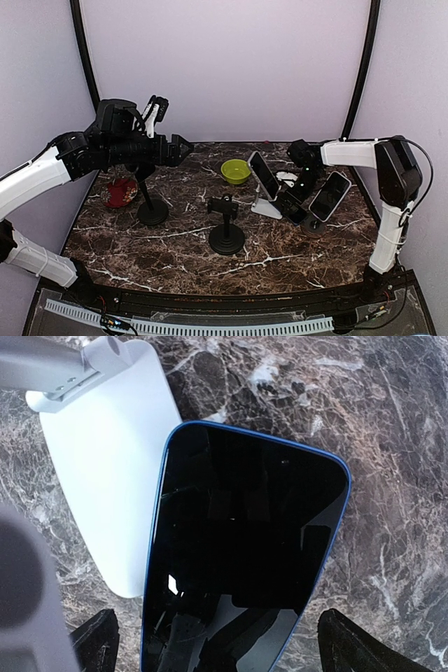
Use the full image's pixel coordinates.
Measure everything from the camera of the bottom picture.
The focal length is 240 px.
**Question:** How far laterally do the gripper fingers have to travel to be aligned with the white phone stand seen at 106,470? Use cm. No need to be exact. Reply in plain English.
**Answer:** Seen from the wrist camera, the white phone stand seen at 106,470 is offset from the fingertips by 5 cm left.

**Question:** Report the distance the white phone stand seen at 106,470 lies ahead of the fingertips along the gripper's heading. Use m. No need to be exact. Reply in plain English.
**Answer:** Moving straight along its axis, the tool tip reaches the level of the white phone stand seen at 106,470 after 0.03 m.

